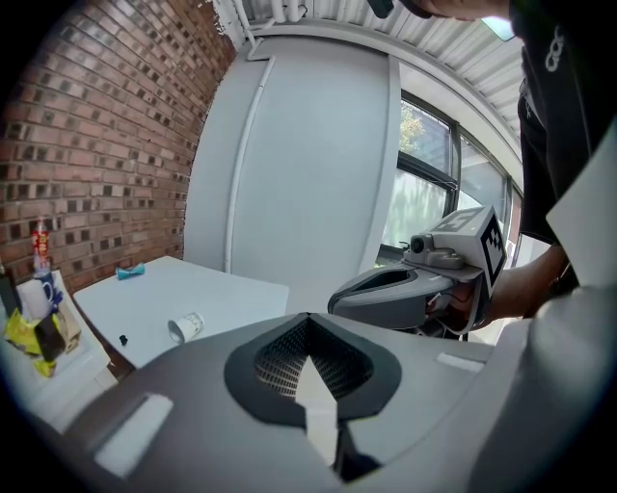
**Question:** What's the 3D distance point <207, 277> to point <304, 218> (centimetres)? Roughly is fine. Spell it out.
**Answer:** sixty-three centimetres

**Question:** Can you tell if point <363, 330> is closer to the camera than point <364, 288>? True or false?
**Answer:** true

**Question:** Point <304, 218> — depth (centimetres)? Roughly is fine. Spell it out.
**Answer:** eighty-eight centimetres

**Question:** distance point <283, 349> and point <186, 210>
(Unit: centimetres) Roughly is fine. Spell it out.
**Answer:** one hundred twenty-two centimetres

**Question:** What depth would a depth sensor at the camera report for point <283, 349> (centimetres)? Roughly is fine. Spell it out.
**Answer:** eight centimetres

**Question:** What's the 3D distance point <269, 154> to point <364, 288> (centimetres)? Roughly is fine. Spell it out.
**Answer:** ninety-six centimetres

